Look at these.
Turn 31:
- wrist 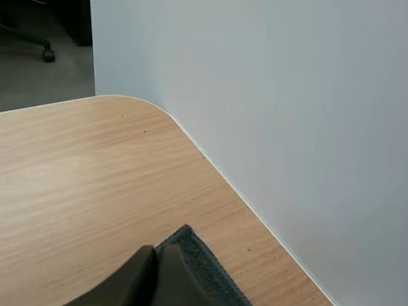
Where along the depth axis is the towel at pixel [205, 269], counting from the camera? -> Around 14.3 cm.
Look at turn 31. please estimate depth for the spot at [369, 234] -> That's 13.6 cm.
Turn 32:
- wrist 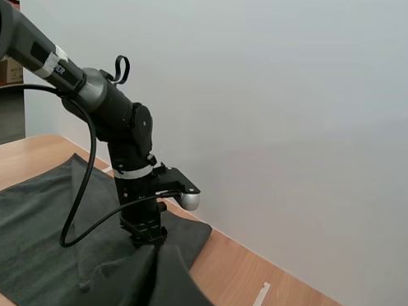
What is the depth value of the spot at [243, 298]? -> Close to 54.5 cm.
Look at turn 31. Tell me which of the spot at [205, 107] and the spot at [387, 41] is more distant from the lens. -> That's the spot at [205, 107].
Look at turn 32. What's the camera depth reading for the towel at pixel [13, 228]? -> 53.0 cm.
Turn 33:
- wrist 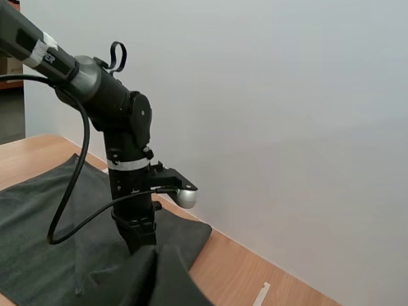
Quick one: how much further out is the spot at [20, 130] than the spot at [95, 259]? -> Looks like 151.0 cm.
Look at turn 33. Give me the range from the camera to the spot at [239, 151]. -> 60.9 cm or so.
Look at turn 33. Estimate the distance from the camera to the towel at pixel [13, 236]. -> Maybe 51.5 cm.
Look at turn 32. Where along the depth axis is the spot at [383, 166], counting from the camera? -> Maybe 49.9 cm.
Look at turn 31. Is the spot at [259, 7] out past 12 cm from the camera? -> yes
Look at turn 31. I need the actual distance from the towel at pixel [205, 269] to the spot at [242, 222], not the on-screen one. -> Just about 5.1 cm.
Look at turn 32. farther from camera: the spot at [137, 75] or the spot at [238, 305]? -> Farther: the spot at [137, 75]
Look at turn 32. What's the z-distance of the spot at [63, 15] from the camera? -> 71.5 cm or so.
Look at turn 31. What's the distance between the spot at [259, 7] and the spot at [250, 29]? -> I get 1.1 cm.
